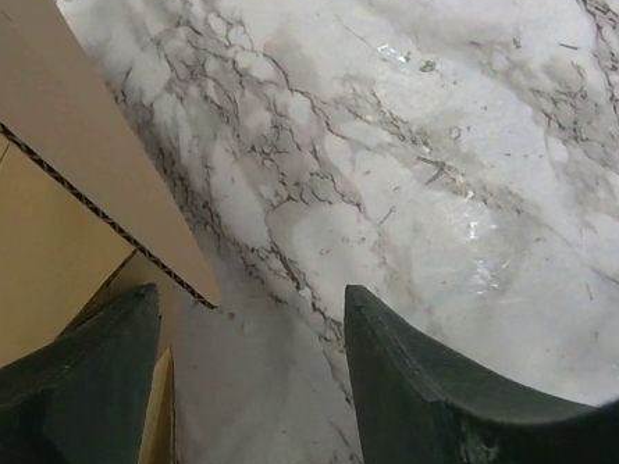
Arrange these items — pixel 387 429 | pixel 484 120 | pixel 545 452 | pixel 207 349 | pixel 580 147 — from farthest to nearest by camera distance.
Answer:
pixel 207 349, pixel 484 120, pixel 580 147, pixel 387 429, pixel 545 452

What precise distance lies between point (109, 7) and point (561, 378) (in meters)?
0.389

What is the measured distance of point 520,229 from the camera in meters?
0.251

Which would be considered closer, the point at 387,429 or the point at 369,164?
the point at 387,429

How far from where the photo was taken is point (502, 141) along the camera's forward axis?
10.42 inches

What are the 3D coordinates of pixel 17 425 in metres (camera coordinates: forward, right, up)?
(0.067, -0.037, -0.025)

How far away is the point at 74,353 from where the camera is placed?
0.310 ft

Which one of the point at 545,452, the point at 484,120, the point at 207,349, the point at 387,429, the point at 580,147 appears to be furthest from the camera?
the point at 207,349

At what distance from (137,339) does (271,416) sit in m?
0.163

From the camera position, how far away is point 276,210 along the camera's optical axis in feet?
0.994

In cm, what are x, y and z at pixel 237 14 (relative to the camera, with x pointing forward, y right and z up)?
(35.2, -4.7, 14.2)

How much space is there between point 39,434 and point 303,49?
28.8 centimetres

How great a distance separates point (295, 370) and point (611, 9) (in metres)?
0.228

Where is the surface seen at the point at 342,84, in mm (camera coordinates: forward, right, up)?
(307, 18, 83)

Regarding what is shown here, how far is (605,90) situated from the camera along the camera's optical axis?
0.830 ft

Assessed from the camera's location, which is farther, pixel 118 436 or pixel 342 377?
pixel 342 377

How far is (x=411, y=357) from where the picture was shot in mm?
94

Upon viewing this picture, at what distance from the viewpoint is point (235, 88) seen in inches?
13.25

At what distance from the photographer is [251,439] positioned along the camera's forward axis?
0.274 meters

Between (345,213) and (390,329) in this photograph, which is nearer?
(390,329)

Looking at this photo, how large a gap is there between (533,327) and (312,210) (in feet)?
0.397

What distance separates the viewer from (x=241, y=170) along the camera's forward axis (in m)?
0.319
